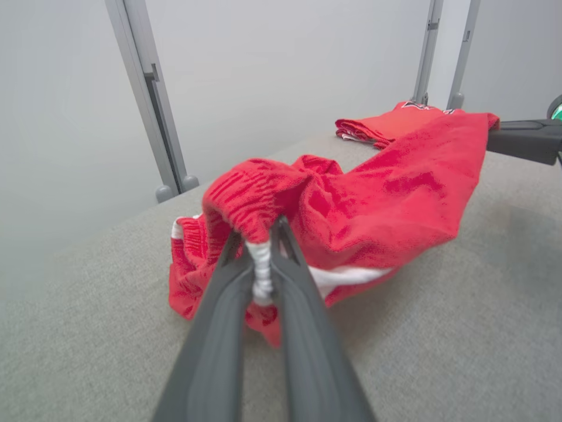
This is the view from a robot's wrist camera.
**Question:** please estimate depth for the spot at <88, 349>
Measure in meters.
**Answer:** approximately 0.214 m

**Question:** which of the spot at <448, 21> and the spot at <497, 363> does the camera see from farther away
**Answer:** the spot at <448, 21>

**Question:** What depth does the camera see the spot at <80, 189> at? Measure in meters.
**Answer:** approximately 0.564 m

**Question:** I need the actual distance from the spot at <412, 66> to the spot at <497, 363>, not the on-screen one. Measure in meters.
**Answer:** approximately 1.155 m

**Question:** Range to the spot at <6, 115>? Measure in meters.
**Answer:** approximately 0.443 m

